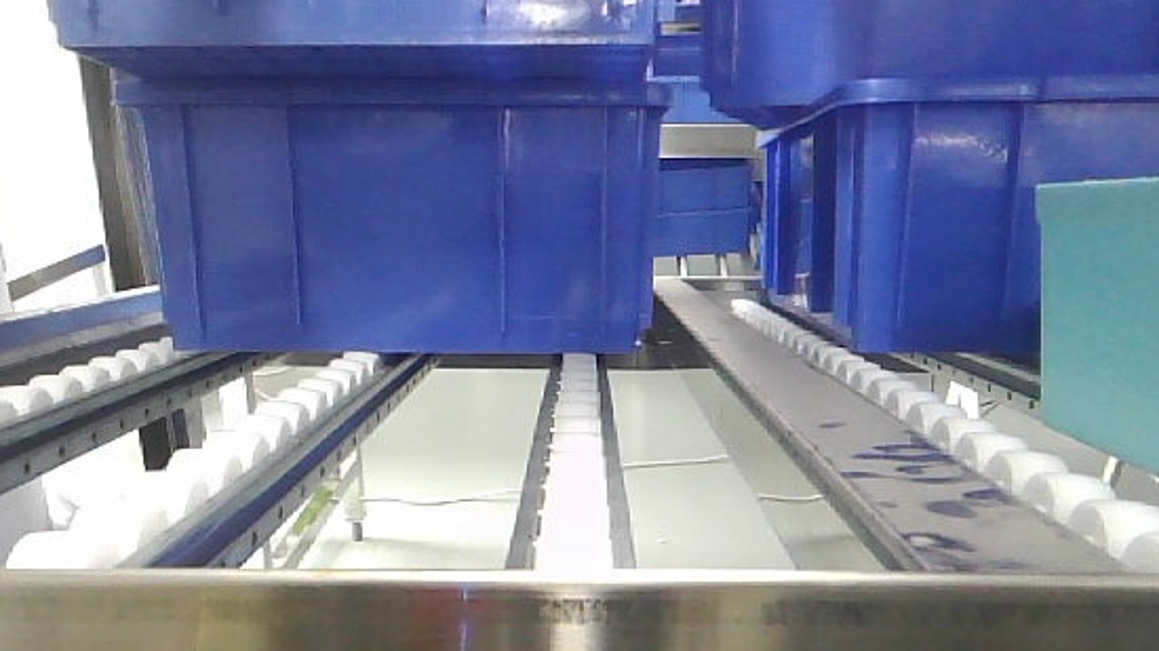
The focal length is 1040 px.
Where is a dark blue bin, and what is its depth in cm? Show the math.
Pixel: (900, 186)
Opposite edges: (997, 83), (997, 352)
Size in pixels = 352 - 83 = 269 px
True size ≈ 16.8 cm
Depth = focal length · true size / size in pixels = 1040 · 16.8 / 269 = 65.0 cm
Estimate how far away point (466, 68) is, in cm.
55.5
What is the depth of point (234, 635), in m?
0.210
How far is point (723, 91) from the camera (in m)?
0.864
